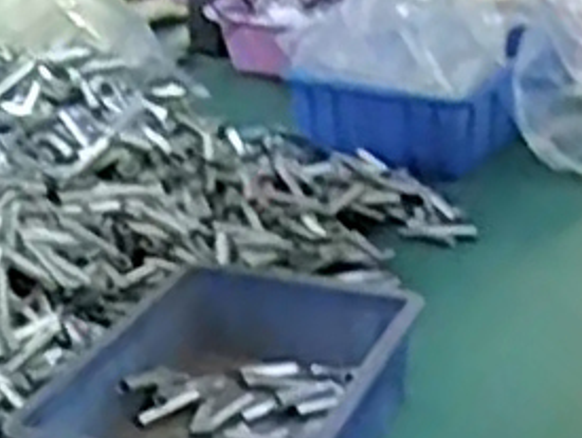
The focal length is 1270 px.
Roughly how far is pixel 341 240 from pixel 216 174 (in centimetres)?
12.4

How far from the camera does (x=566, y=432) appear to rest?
82.3cm

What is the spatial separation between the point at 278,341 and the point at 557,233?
0.35 metres

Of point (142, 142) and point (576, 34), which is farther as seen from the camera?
point (576, 34)

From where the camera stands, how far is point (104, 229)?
0.93 meters

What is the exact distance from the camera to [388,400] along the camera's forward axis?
82.7 centimetres

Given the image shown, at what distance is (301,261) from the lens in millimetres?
964

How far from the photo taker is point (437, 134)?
47.77 inches

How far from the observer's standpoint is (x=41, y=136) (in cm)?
97.7

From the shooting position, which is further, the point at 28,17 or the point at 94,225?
the point at 28,17

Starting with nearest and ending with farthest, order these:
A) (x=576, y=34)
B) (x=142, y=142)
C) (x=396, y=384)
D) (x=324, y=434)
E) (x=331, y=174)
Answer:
(x=324, y=434) < (x=396, y=384) < (x=142, y=142) < (x=331, y=174) < (x=576, y=34)

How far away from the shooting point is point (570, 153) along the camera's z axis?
1.20 meters

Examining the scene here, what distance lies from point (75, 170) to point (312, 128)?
39.3cm

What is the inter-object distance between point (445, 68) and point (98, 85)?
36.4 centimetres

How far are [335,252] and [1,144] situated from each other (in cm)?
26.9

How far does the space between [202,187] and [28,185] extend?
159mm

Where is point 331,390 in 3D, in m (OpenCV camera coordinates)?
(0.027, 0.113, 0.838)

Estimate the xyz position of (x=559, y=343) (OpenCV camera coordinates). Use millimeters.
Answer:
(196, 91, 926)

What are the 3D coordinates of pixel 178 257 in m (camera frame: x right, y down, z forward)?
(-0.085, 0.029, 0.954)

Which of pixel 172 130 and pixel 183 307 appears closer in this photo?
pixel 183 307

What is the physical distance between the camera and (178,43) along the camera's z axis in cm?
162.4

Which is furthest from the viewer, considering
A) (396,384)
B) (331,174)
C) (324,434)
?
(331,174)

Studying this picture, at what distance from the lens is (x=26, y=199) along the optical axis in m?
0.89
